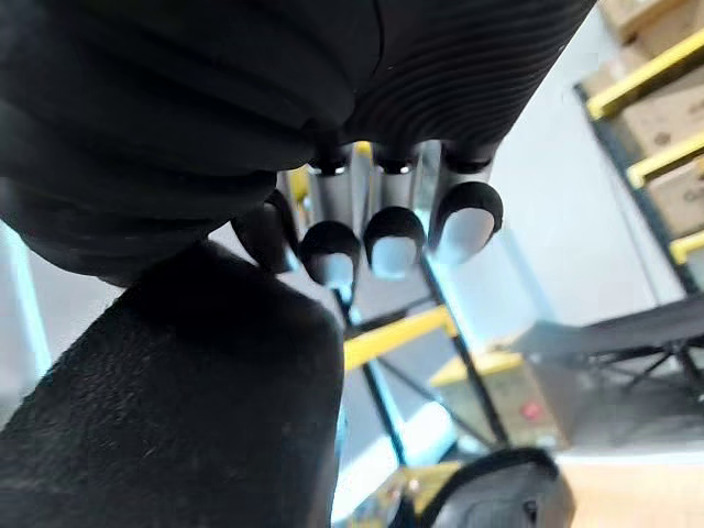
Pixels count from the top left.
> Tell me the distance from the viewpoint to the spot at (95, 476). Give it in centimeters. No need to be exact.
It's about 8 centimeters away.
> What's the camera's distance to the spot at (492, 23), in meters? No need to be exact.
The spot at (492, 23) sits about 0.06 meters away.
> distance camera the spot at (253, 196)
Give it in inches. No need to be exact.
3 inches or so.
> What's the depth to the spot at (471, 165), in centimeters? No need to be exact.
It's roughly 10 centimeters from the lens.
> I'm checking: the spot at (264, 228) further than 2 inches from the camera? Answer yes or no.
Yes.
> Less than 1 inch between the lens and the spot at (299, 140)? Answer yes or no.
No.
